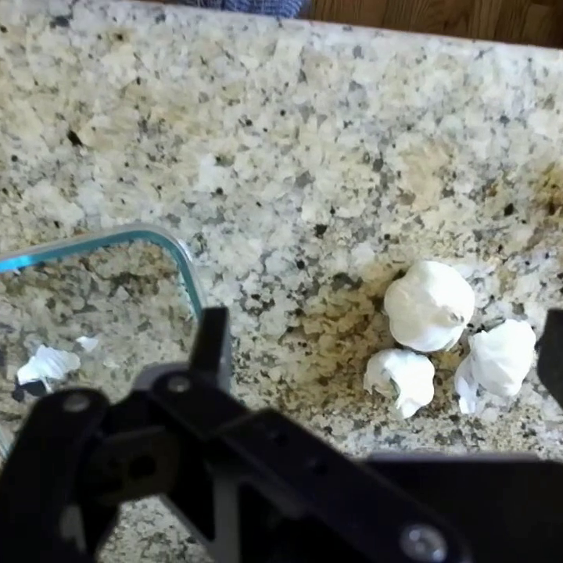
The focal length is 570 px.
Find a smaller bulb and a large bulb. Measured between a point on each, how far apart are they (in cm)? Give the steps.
Smaller bulb: at (400, 381), depth ≈ 39.3 cm
Large bulb: at (428, 305), depth ≈ 36.5 cm
Difference in the image plane ≈ 5.4 cm
Depth difference = 39.3 - 36.5 = 2.8 cm
Total distance = sqrt(difference in the image plane^2 + depth difference^2) = sqrt(5.4^2 + 2.8^2) = 6.1 cm
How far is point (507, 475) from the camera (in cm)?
9.2
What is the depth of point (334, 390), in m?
0.44
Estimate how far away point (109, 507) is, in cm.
11.2
